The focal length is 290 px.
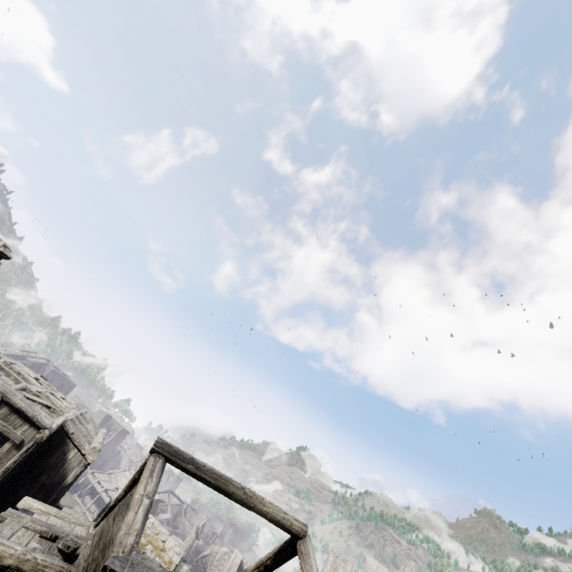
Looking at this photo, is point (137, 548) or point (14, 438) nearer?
point (137, 548)

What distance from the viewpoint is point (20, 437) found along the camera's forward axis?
1105 centimetres

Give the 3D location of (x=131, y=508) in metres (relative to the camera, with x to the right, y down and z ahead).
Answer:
(-3.18, 4.58, 5.90)

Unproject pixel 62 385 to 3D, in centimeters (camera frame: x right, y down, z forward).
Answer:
(-4110, 1829, 5250)

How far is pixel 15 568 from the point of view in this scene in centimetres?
586

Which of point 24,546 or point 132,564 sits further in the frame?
point 24,546

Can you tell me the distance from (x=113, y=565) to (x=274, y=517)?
4.71m

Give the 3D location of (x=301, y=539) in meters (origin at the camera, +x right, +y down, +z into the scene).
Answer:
(0.44, 7.18, 8.11)

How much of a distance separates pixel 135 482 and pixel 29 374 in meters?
14.0

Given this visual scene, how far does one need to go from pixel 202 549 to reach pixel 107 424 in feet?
105

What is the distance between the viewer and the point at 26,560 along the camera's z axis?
598 cm

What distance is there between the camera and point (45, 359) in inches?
2062

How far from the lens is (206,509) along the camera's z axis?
6769 centimetres

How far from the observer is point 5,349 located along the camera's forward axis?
49406 mm

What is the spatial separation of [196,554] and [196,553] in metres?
2.35

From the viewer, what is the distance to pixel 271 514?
8.06 metres

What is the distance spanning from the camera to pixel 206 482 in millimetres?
7879

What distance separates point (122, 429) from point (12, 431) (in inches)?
2371

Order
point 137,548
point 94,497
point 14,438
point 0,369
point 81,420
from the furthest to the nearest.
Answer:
point 94,497
point 81,420
point 0,369
point 14,438
point 137,548

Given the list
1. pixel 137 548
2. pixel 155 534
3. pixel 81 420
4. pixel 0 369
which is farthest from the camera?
pixel 155 534

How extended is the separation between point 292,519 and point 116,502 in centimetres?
521

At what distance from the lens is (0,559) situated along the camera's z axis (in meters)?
5.82

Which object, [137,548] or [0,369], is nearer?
[137,548]
